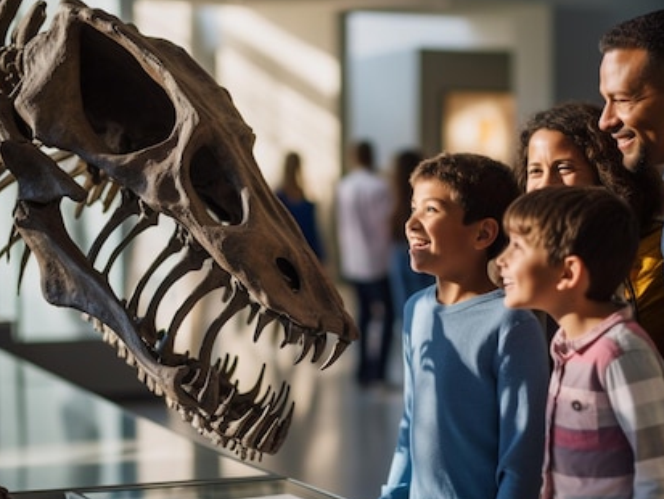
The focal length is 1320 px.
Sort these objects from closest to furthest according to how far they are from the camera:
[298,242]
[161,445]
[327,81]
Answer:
[298,242]
[161,445]
[327,81]

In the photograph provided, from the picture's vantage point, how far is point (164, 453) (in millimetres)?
4146

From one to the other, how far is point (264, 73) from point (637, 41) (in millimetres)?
15641

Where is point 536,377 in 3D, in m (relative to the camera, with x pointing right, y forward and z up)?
(0.43, 2.80, -0.27)

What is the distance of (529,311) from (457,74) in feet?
55.1

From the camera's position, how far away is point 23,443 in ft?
15.1

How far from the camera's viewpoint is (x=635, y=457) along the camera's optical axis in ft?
6.96

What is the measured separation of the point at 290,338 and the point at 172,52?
96cm

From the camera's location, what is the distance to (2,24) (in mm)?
3913

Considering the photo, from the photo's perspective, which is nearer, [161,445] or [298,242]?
[298,242]

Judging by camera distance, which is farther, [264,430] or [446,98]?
[446,98]

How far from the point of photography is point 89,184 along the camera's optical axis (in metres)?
3.64

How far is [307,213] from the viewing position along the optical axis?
10.5 meters

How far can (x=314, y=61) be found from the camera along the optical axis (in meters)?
17.4

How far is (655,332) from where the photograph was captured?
2.88 metres

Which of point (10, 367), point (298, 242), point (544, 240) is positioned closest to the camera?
point (544, 240)

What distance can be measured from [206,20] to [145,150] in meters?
14.0

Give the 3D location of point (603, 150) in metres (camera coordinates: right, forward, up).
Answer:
(0.63, 3.03, 0.23)

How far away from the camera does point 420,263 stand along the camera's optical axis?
2930 mm

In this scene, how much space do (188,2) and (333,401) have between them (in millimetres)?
6179

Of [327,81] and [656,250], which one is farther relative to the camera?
[327,81]

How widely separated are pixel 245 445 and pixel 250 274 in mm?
334

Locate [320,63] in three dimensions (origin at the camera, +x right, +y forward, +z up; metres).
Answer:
(-0.15, 17.37, 2.43)
